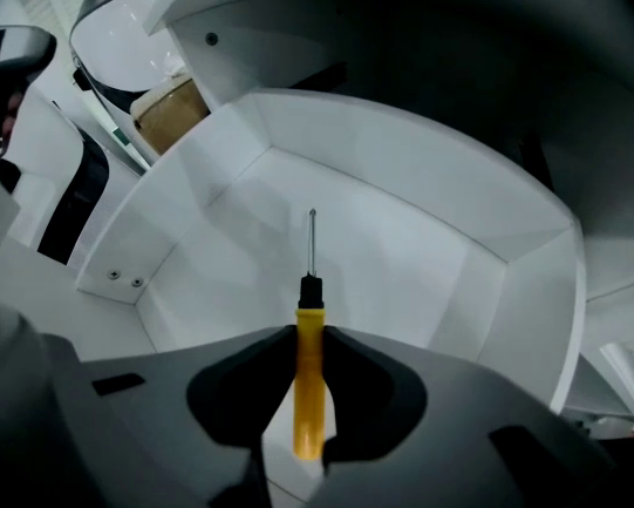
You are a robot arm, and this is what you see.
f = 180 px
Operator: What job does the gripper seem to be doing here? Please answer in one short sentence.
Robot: It seems to be picking up or putting down a screwdriver in a white bin.
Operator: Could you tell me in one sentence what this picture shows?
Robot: A gripper with black fingers holds a yellow-handled screwdriver over a white, curved-sided bin that is otherwise empty, with a brown box and other white and black items around it.
Operator: If you measured from the camera, would the spot at pixel 420,256 or the screwdriver at 307,374 be closer? Reply in plain English.
Robot: Comparing the spot at pixel 420,256 with the screwdriver at 307,374, the nearer to the camera is the screwdriver at 307,374.
Operator: Depth of the spot at pixel 404,337 from the viewer (cm)? Round it. Reply in plain English.
Robot: The z-distance from the camera to the spot at pixel 404,337 is 13 centimetres.
Operator: Compute the depth of the spot at pixel 149,248 in camera coordinates. In cm, please. Round it. Reply in plain English.
Robot: Relative to the camera, the spot at pixel 149,248 sits at a depth of 15 centimetres.
Operator: Which of these is closer to the viewer: the spot at pixel 306,356 or the spot at pixel 293,266? Reply in plain English.
Robot: Out of the spot at pixel 306,356 and the spot at pixel 293,266, closest to the camera is the spot at pixel 306,356.
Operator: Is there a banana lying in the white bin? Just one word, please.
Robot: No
